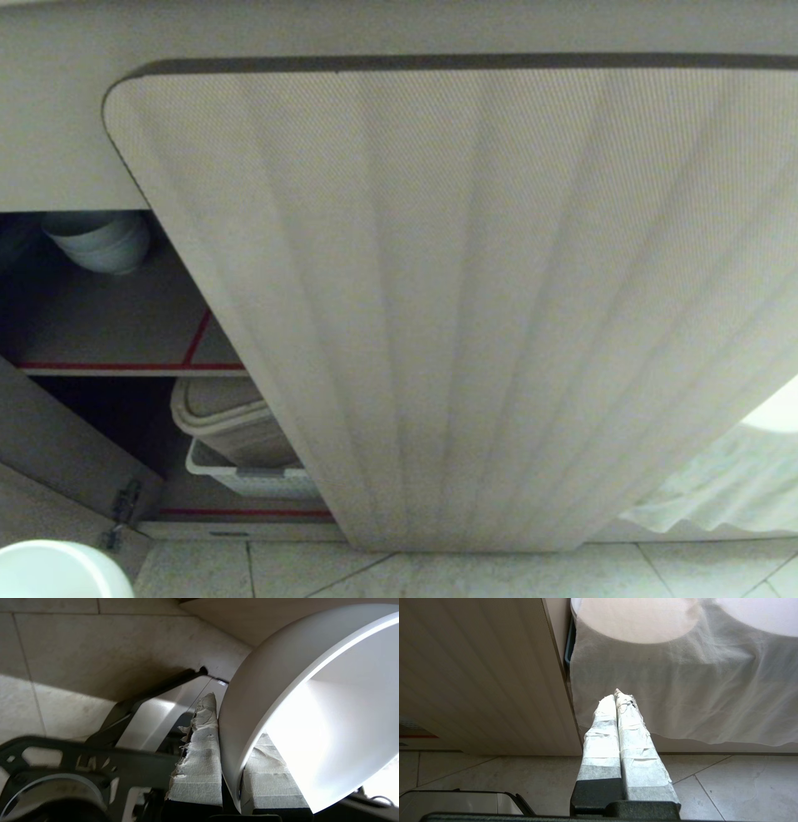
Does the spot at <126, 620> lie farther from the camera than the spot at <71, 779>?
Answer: Yes
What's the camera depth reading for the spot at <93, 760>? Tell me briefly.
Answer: It's 27 centimeters away.
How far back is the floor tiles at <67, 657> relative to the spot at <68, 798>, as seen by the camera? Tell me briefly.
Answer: I'd say 42 centimeters.
